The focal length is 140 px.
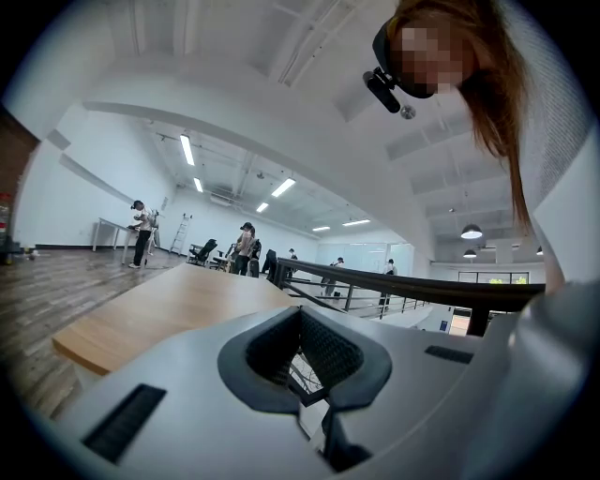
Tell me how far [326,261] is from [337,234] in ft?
4.205

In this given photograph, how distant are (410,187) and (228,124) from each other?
4880mm

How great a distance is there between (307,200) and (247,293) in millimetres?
5305

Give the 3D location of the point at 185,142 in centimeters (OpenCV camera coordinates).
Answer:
(-253.1, -211.2, 226.5)

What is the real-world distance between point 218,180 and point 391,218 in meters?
5.935

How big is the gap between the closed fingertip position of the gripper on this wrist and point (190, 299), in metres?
0.620

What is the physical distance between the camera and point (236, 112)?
129.6cm

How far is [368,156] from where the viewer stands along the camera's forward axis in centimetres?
250.1

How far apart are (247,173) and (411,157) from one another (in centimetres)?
483.2

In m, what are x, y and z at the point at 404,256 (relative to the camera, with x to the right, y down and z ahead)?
(4.006, 0.692, 4.700)

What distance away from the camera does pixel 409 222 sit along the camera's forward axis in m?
3.587

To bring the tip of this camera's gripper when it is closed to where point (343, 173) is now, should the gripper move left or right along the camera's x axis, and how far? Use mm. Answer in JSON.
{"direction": "right", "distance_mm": 699}

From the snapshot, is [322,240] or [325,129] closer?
[325,129]

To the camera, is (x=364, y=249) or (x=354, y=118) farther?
(x=364, y=249)

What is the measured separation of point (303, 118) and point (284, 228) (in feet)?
15.455

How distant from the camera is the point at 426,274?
16.896 feet

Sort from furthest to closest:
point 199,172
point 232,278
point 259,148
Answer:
point 199,172 → point 259,148 → point 232,278

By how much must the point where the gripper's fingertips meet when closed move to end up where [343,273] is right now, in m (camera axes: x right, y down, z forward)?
(0.228, 0.136, 0.627)

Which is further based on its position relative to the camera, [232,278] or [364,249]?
[364,249]

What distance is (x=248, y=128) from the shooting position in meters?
1.391

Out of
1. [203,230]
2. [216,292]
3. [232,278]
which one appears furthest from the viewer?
[203,230]

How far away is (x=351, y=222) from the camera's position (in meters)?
5.759

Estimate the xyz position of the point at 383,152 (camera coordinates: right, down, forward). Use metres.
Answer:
(2.046, -2.102, 2.852)

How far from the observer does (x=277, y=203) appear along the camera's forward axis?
237.08 inches

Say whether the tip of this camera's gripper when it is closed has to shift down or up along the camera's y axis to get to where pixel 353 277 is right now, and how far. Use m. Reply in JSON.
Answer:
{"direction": "down", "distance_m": 0.146}

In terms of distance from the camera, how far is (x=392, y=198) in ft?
9.834

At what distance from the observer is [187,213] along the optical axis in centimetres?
507.3
